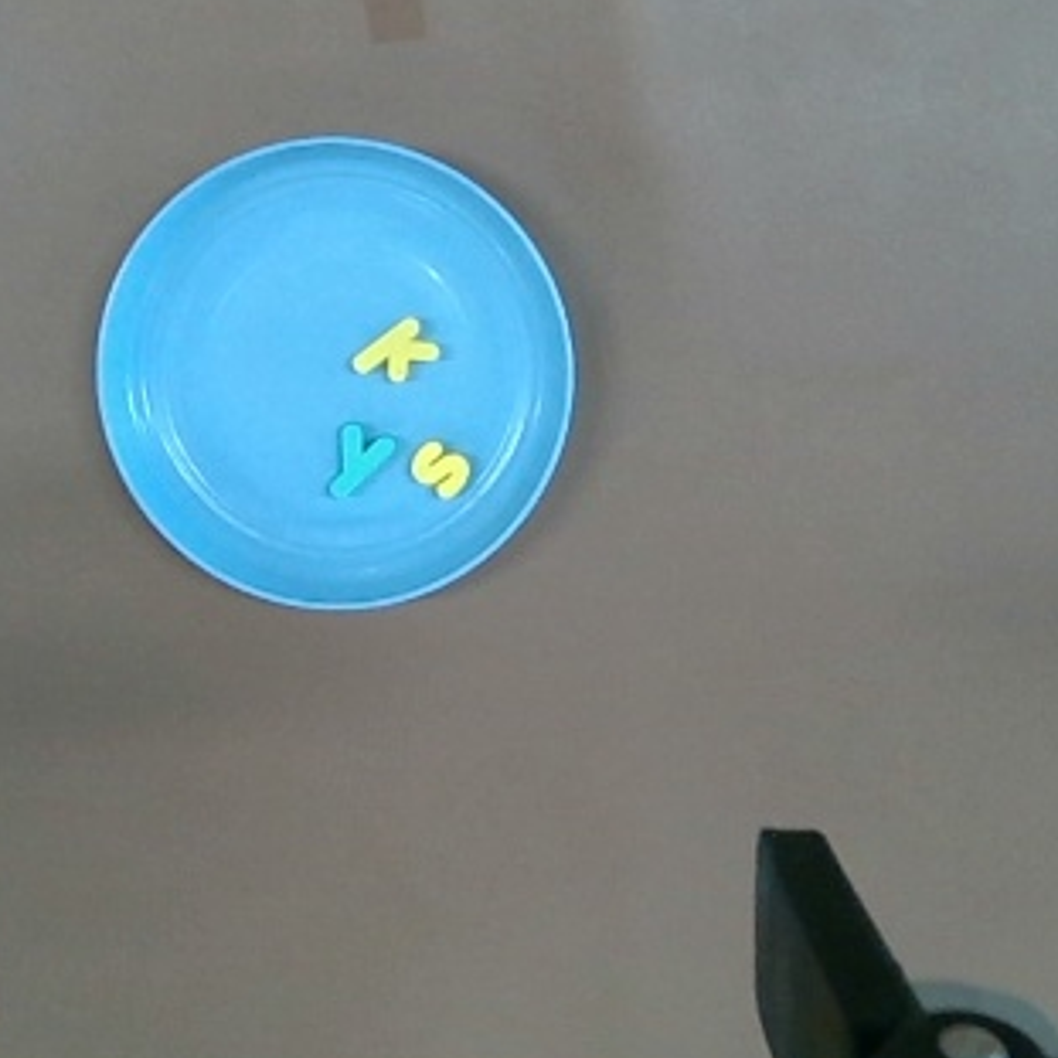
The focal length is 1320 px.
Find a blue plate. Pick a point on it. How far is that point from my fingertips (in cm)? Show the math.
Where the fingertips would meet: pixel (373, 860), depth ~ 16.4 cm
Blue plate: pixel (284, 464), depth ~ 57.0 cm
Ahead = object depth - fingertip depth = 57.0 - 16.4 = 40.6 cm
Right of the fingertips ~ -6.4 cm
Down from the fingertips ~ -1.8 cm
Straight-line distance = sqrt(ahead**2 + right**2 + down**2) = sqrt(40.6**2 + (-6.4)**2 + (-1.8)**2) = 41.1 cm
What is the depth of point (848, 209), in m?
0.564
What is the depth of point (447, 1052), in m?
0.604
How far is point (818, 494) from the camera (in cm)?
57.7
